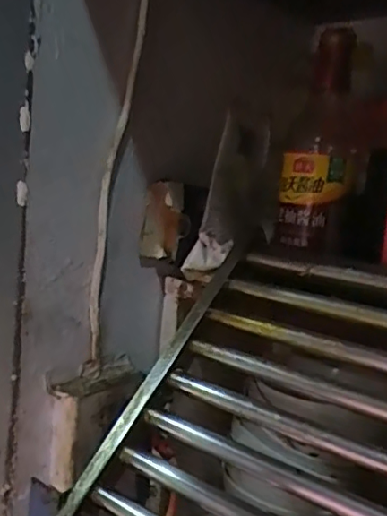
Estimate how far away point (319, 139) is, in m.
0.483
